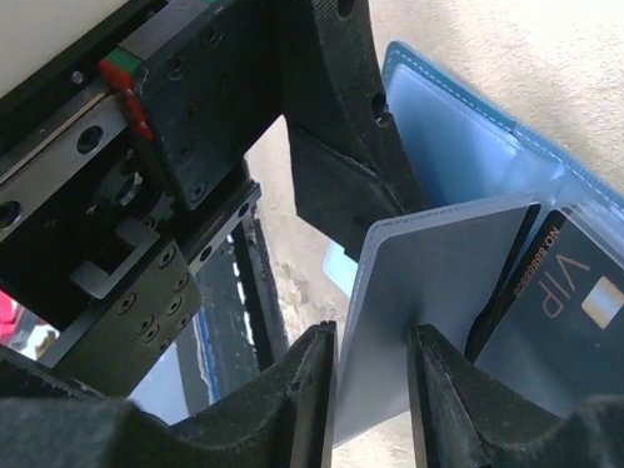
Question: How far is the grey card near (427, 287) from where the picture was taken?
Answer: 14 cm

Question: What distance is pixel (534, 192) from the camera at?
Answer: 14 cm

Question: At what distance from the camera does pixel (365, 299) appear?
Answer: 12 cm

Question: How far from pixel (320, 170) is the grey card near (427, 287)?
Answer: 5 cm

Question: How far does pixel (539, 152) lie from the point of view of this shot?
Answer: 15 cm

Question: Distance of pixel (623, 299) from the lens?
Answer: 12 cm

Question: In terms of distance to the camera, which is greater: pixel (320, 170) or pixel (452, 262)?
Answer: pixel (320, 170)

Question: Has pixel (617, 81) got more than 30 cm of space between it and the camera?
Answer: nope

